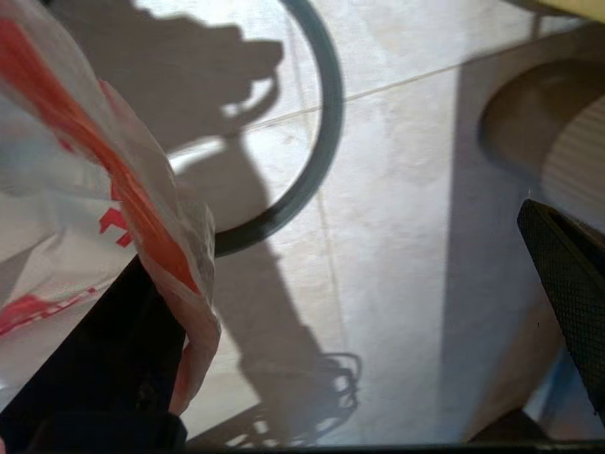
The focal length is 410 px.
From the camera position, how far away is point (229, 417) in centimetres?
55.5

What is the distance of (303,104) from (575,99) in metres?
0.271

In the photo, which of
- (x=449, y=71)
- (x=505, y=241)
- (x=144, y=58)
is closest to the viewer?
(x=144, y=58)

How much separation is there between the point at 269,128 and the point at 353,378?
42.6 centimetres

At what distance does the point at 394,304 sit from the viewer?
0.577 meters

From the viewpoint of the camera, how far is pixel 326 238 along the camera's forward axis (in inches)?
18.44

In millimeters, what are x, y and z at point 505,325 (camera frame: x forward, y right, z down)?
(736, 382, 186)

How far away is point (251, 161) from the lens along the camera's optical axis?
38.3cm

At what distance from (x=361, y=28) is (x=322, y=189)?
6.22 inches

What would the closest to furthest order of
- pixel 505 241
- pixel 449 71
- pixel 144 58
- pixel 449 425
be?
pixel 144 58
pixel 449 71
pixel 505 241
pixel 449 425

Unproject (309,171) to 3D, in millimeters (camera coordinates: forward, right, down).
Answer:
(411, 7, -55)

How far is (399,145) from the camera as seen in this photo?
439 mm

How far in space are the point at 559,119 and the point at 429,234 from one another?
0.209 meters

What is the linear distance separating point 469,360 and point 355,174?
51.6 centimetres

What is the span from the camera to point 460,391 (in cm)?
79.8

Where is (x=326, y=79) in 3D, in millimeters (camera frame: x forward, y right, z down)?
(367, 21, -133)

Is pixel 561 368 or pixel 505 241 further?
pixel 561 368

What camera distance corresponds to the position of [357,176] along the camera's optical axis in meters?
0.438

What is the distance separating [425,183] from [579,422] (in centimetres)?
90.5

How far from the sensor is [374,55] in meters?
0.374

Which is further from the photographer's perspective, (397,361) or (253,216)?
(397,361)

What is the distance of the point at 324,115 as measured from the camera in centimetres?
38.5

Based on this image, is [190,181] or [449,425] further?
[449,425]
